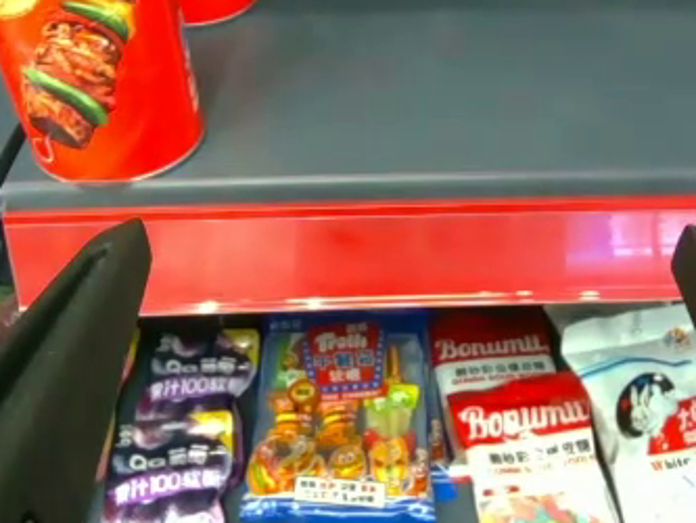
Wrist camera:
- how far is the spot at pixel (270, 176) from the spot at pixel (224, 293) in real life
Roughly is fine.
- About 5 cm
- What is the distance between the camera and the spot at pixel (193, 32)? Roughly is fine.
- About 35 cm
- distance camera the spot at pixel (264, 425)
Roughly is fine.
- About 64 cm
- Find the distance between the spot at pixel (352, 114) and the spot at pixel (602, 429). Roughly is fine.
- About 44 cm
